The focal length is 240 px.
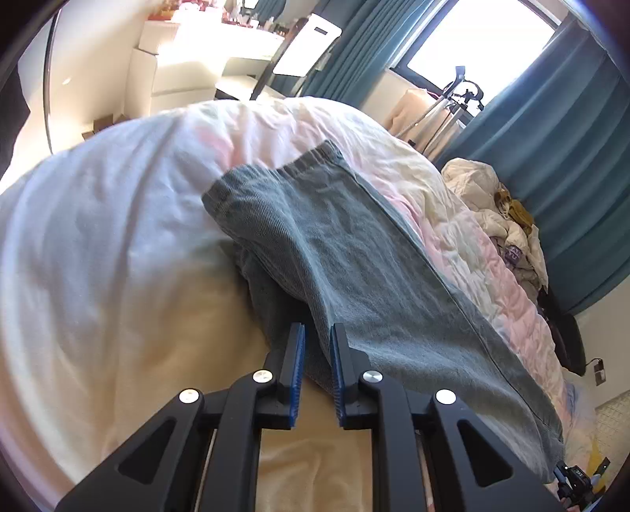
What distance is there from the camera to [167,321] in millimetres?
132

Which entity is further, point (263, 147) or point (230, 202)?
point (263, 147)

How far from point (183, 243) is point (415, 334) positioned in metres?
0.218

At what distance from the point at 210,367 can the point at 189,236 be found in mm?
100

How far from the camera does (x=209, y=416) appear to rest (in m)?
0.062

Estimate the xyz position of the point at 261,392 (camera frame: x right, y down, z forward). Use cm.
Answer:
(-1.7, 4.1, 7.1)

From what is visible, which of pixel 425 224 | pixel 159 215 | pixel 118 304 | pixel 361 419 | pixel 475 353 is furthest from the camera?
pixel 425 224

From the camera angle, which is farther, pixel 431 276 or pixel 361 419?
pixel 431 276

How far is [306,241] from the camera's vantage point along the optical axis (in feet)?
0.609

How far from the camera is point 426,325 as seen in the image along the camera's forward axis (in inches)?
8.80

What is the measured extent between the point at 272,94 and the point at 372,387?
4.578 ft

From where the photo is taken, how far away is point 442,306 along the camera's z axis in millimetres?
247

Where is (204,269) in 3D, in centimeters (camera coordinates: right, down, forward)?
(-8.0, 0.0, 16.3)

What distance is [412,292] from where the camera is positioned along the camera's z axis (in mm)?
227

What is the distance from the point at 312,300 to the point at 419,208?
33.6cm

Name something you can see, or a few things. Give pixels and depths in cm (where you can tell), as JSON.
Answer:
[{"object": "black chair", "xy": [570, 338]}, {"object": "white cabinet", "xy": [177, 75]}, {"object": "pastel quilt", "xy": [117, 205], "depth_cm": 14.1}, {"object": "tripod", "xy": [449, 114], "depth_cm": 93.6}]

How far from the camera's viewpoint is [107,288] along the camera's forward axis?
116 mm

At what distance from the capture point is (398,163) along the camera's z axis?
446 mm
